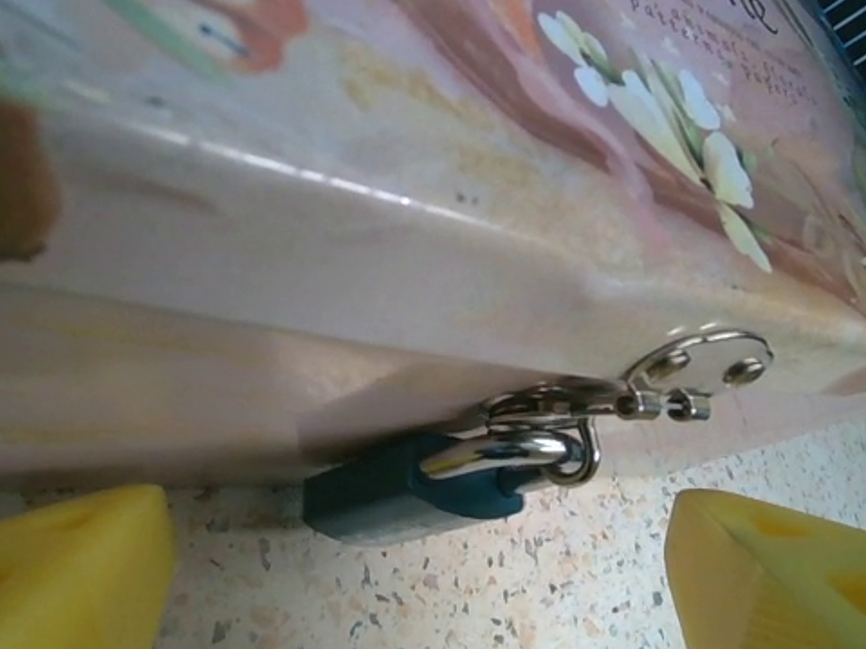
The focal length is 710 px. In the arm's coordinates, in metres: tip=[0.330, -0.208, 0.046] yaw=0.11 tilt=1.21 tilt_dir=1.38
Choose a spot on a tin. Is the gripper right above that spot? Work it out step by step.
Tin: pixel (372, 53)
Spot straight below the gripper: (404, 530)
Offset right in the picture ≈ -0.042 m
Offset up in the picture ≈ 0.015 m
Picture right, in the arm's axes = (cos(yaw), sin(yaw)) = (cos(0.11), sin(0.11)) = (0.994, 0.110)
Picture up, in the arm's axes = (-sin(yaw), cos(yaw)) = (-0.110, 0.994)
Move = offset right × picture right + offset up × picture up = -0.042 × (0.994, 0.110) + 0.015 × (-0.110, 0.994) = (-0.043, 0.010) m
Goal = tip + move = (0.330, -0.208) + (-0.043, 0.010) = (0.287, -0.198) m
Distance to move = √((-0.043)² + 0.010²) = 0.044 m
Lined up (within 0.02 m)? 0.044 ≥ 0.02, so no
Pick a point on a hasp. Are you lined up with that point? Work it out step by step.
Hasp: pixel (679, 377)
Spot straight below the gripper: (404, 530)
Offset right in the picture ≈ 0.009 m
Offset up in the picture ≈ 0.010 m
Picture right, in the arm's axes = (cos(yaw), sin(yaw)) = (cos(0.11), sin(0.11)) = (0.994, 0.110)
Picture up, in the arm's axes = (-sin(yaw), cos(yaw)) = (-0.110, 0.994)
Move = offset right × picture right + offset up × picture up = 0.009 × (0.994, 0.110) + 0.010 × (-0.110, 0.994) = (0.008, 0.011) m
Goal = tip + move = (0.330, -0.208) + (0.008, 0.011) = (0.338, -0.197) m
Distance to move = √(0.008² + 0.011²) = 0.014 m
Lined up (within 0.02 m)? 0.014 < 0.02, so yes
